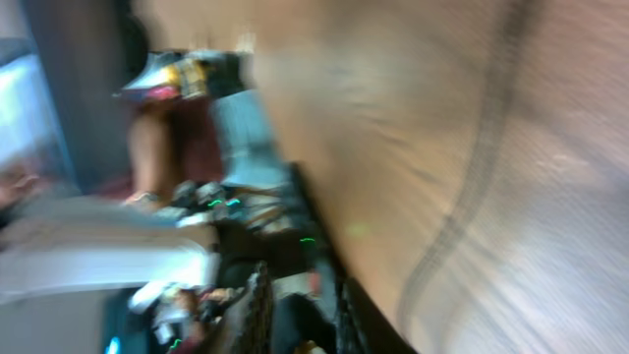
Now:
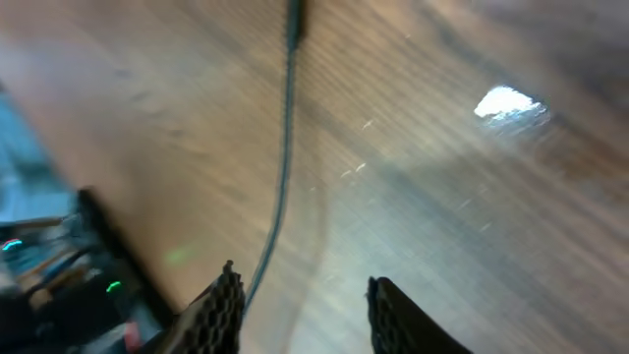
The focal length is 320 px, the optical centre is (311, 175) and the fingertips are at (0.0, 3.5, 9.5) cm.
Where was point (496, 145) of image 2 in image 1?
out of view
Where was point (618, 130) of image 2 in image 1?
out of view
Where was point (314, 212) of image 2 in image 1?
[509, 207]
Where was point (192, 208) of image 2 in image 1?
[381, 187]
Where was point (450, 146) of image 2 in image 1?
out of view
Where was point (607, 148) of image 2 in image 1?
out of view
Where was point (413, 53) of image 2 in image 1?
out of view
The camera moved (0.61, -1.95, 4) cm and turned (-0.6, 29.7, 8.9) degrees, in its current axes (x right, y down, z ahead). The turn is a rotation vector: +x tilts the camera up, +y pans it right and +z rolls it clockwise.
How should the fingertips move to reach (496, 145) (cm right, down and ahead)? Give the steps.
Same point in image 1: out of view, so can't triangulate
Estimated depth ≈ 13.1 cm
Right of the camera = (x - centre x) * depth / focal length = (496 - 311) * 13.1 / 320 = 7.6 cm
Down from the camera = (y - centre y) * depth / focal length = (145 - 175) * 13.1 / 320 = -1.2 cm
From the fingertips = (right, down, depth) - fingertips = (7.6, -1.2, 13.1) - (0.0, 3.5, 9.5) = (7.6, -4.7, 3.6) cm
Between the fingers? no
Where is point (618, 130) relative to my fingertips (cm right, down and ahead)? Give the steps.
Same point in image 1: out of view, so can't triangulate
Estimated depth ≈ 10.8 cm
Right of the camera = (x - centre x) * depth / focal length = (618 - 311) * 10.8 / 320 = 10.4 cm
Down from the camera = (y - centre y) * depth / focal length = (130 - 175) * 10.8 / 320 = -1.5 cm
From the fingertips = (right, down, depth) - fingertips = (10.4, -1.5, 10.8) - (0.0, 3.5, 9.5) = (10.4, -5.0, 1.3) cm
Between the fingers? no
